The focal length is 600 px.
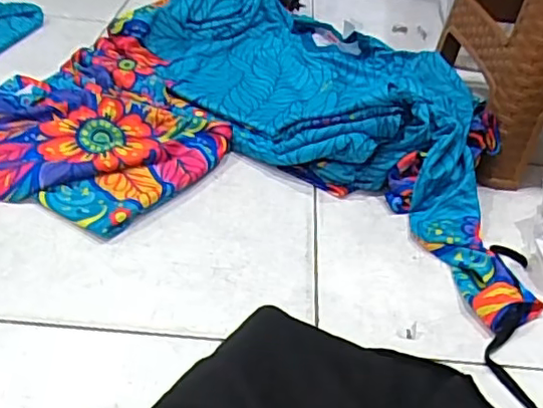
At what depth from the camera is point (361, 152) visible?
748 millimetres

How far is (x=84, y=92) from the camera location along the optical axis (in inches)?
33.17

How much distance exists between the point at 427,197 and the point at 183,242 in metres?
0.304

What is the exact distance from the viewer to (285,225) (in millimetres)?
724

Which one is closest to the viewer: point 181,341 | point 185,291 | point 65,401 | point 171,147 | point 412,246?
point 65,401

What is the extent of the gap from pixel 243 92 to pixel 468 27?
13.89 inches

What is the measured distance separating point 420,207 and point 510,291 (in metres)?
0.175

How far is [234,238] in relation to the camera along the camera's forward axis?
69.4 cm

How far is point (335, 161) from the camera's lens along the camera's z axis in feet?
2.515

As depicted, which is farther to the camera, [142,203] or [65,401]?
[142,203]

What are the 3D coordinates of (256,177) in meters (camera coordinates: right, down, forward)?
(-0.019, -0.033, 0.798)

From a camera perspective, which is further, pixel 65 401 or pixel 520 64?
pixel 520 64

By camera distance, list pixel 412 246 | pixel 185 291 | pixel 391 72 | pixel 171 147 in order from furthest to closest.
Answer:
pixel 391 72, pixel 171 147, pixel 412 246, pixel 185 291

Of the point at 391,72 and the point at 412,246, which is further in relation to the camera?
the point at 391,72

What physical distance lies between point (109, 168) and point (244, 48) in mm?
387

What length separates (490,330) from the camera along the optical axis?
603mm

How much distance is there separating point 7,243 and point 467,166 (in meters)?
0.564

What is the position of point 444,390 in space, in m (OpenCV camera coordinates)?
(0.097, 0.104, 0.327)

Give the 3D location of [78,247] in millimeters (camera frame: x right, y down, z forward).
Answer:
(-210, 49, 661)

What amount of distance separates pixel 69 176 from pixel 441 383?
53.1 cm

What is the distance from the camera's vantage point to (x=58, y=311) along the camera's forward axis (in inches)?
23.06

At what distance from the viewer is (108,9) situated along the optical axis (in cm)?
129.5

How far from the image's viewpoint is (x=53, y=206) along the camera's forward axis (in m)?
0.699
